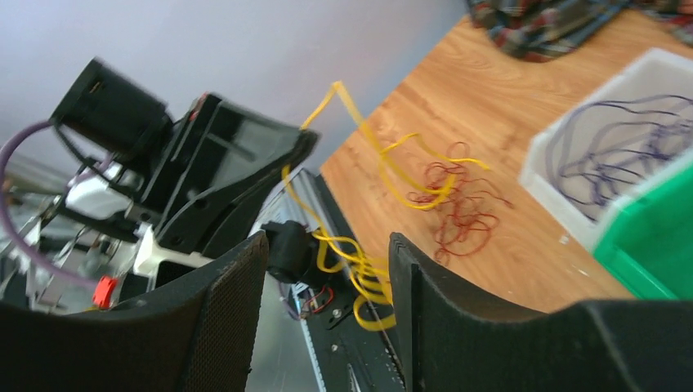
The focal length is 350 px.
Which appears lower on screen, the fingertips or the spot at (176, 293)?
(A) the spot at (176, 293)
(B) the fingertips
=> A
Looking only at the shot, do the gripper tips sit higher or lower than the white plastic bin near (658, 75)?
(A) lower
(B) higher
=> A
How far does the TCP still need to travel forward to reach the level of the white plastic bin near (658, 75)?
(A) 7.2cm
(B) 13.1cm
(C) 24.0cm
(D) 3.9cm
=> C
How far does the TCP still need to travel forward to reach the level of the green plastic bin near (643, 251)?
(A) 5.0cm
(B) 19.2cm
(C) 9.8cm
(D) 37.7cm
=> C
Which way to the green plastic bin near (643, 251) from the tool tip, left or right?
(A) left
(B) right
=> B
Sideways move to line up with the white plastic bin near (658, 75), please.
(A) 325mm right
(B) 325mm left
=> A
